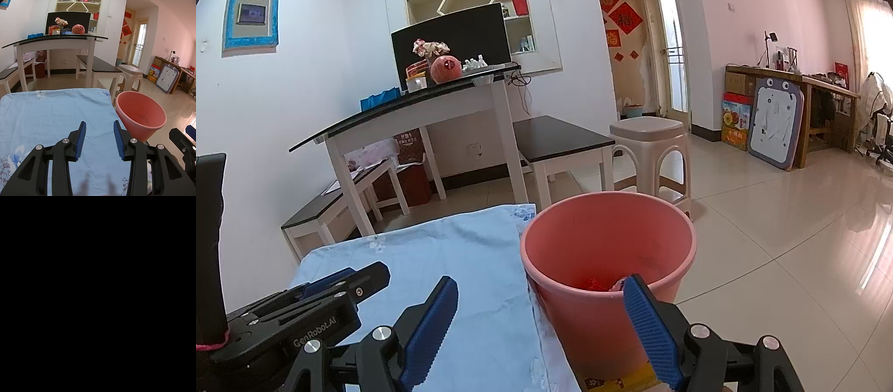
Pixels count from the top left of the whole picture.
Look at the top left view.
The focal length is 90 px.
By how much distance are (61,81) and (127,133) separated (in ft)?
5.35

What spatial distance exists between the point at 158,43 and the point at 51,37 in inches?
105.82

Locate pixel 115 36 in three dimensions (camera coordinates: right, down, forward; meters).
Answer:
(0.354, -1.283, 1.612)

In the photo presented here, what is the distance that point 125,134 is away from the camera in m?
0.09

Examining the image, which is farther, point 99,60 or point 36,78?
point 36,78

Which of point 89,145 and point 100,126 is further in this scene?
point 100,126

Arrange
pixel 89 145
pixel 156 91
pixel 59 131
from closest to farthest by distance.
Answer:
pixel 89 145
pixel 59 131
pixel 156 91

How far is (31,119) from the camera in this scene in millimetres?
243

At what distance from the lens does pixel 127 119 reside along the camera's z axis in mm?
264

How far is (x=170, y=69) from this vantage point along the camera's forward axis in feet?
5.54

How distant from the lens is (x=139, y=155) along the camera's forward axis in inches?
2.22

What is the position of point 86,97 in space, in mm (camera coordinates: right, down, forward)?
(-46, -1, 375)

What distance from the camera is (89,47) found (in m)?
0.62

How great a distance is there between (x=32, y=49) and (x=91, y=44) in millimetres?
456

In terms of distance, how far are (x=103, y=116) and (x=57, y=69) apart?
1792 mm

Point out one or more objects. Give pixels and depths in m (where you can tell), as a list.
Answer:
- white glass-topped table [53,42]
- pink plastic bin [141,115]: 0.446 m
- light blue floral cloth [51,120]: 0.260 m
- beige plastic stool [131,75]: 0.967 m

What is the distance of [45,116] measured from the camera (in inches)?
10.55

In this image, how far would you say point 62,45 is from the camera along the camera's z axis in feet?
1.84
